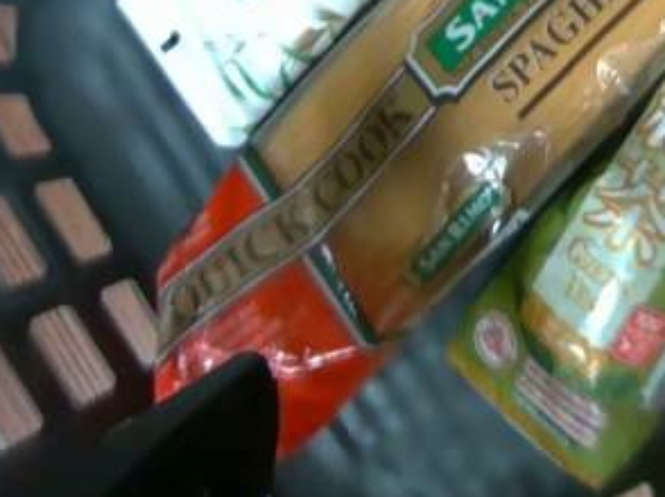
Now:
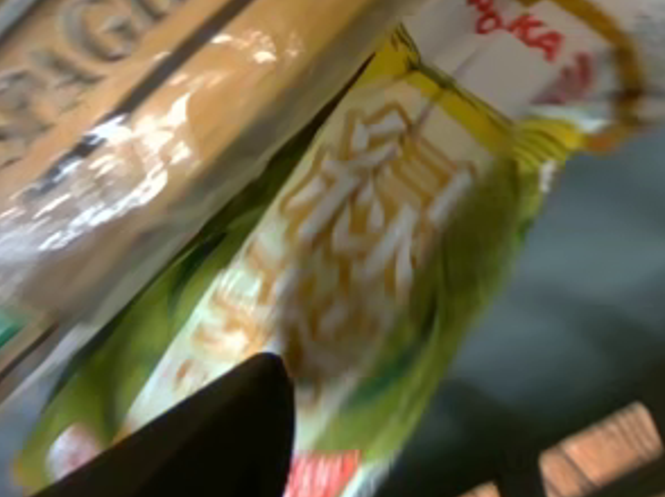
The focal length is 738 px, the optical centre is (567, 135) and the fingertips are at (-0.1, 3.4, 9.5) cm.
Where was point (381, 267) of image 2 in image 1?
out of view
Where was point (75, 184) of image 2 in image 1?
[542, 108]
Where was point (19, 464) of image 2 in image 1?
[455, 345]
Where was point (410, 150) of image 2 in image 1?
out of view
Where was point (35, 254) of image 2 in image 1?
[520, 148]
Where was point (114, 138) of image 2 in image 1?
[565, 82]
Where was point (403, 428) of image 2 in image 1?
out of view
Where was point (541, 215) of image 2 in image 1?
out of view
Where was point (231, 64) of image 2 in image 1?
[624, 39]
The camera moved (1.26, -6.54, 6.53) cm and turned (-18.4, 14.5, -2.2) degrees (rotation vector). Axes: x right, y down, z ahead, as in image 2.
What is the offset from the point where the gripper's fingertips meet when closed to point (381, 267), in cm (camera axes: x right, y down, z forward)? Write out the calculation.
In image 1: out of view, so can't triangulate
Depth by eye ≈ 9.7 cm
Right of the camera = (x - centre x) × depth / focal length = (381 - 567) × 9.7 / 738 = -2.4 cm
Down from the camera = (y - centre y) × depth / focal length = (267 - 135) × 9.7 / 738 = 1.7 cm
Offset = (right, down, depth) - fingertips = (-2.4, 1.7, 9.7) - (-0.1, 3.4, 9.5) = (-2.3, -1.7, 0.2) cm
Between the fingers? maybe
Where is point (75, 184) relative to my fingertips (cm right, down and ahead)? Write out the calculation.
In image 1: (542, 108)
Lens distortion: small
Without the rotation = (542, 108) rotated by (18.4, -14.5, 2.2) degrees = (345, -154)
Parallax in y = -154 - 184 = -338 px
Pixels from centre = -154 - 135 = -289 px
Depth = (focal length × move down - pixels from centre × move ahead) / parallax = (738 × (-6.54) - (-289) × 6.53) / (-338) = (-4826.52 - (-1887.17)) / (-338) = -2939.35 / (-338) = 8.7 cm
Right of the camera = (x - centre x) × depth / focal length = (75 - 567) × 8.7 / 738 = -5.8 cm
Down from the camera = (y - centre y) × depth / focal length = (184 - 135) × 8.7 / 738 = 0.6 cm
Offset = (right, down, depth) - fingertips = (-5.8, 0.6, 8.7) - (-0.1, 3.4, 9.5) = (-5.7, -2.8, -0.8) cm
Between the fingers? no
